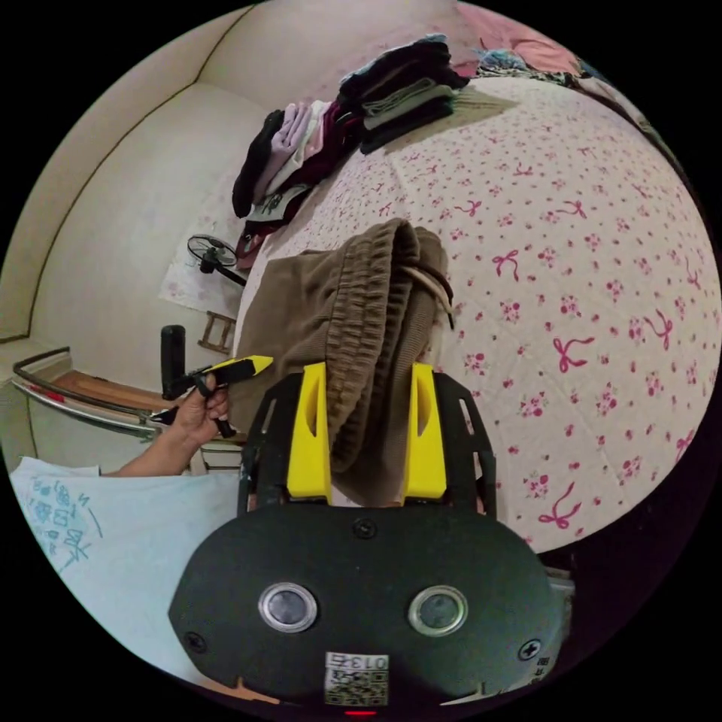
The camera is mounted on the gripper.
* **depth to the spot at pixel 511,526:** 9.8 cm.
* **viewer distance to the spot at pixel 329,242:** 35.0 cm.
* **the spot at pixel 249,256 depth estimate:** 154.0 cm.
